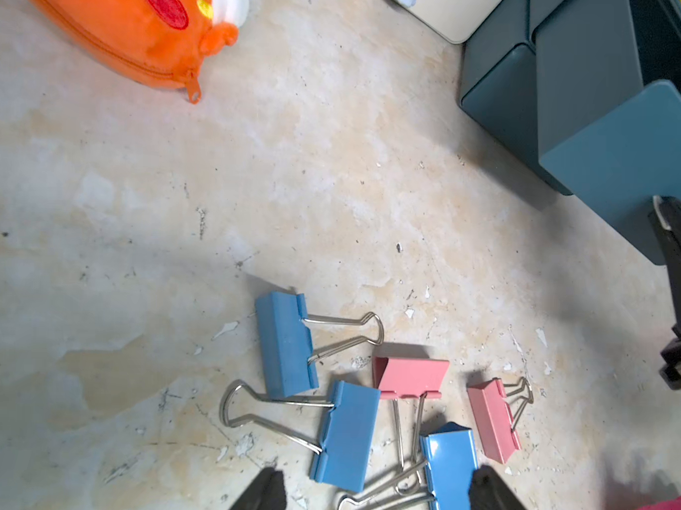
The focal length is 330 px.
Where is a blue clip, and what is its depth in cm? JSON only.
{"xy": [340, 466], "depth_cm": 18.0}
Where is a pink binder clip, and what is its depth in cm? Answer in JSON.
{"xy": [496, 424], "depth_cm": 24.2}
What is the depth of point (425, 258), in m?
0.262
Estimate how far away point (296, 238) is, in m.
0.207
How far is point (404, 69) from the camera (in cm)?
29.8
